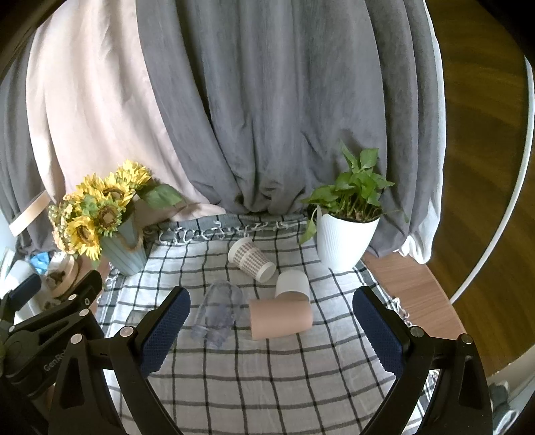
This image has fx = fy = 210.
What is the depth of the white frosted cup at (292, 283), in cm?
41.4
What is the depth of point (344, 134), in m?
0.395
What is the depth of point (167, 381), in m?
0.252
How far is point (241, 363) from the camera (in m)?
0.295
